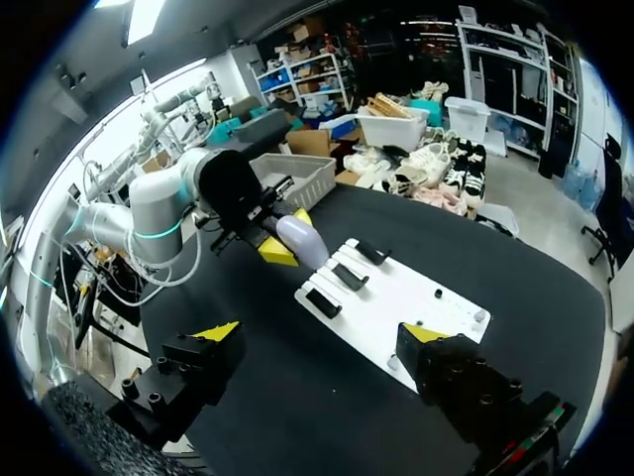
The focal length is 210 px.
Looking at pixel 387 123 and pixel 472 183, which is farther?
pixel 387 123

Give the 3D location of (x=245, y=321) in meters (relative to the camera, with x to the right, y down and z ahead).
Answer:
(-0.142, 0.136, 0.355)

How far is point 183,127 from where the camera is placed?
284.2 centimetres

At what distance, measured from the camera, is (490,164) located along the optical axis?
1632 millimetres

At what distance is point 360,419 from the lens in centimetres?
20.7

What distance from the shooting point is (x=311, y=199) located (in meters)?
0.51

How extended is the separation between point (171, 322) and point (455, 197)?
981 millimetres

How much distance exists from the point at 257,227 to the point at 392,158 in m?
0.93

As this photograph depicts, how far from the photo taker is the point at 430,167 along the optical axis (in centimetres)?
81.0

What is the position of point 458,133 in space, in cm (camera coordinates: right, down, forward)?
(87.4, -74.0, 97.5)

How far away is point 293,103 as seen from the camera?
3.48m

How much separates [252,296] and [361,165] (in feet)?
2.84

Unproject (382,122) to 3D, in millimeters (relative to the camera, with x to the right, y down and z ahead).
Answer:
(354, -729, 1009)

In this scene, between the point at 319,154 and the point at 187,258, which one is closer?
the point at 187,258

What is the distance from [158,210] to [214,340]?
301 mm

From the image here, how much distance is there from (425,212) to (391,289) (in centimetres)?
21.0

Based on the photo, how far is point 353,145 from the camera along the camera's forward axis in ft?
6.22

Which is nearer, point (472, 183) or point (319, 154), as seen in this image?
point (472, 183)

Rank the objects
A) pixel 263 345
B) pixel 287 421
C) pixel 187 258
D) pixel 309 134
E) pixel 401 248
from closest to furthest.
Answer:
pixel 287 421, pixel 263 345, pixel 401 248, pixel 187 258, pixel 309 134

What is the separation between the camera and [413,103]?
1062 mm

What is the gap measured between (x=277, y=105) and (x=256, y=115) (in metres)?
1.15

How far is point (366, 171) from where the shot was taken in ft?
3.16

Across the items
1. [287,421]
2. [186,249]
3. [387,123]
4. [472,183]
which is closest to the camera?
[287,421]
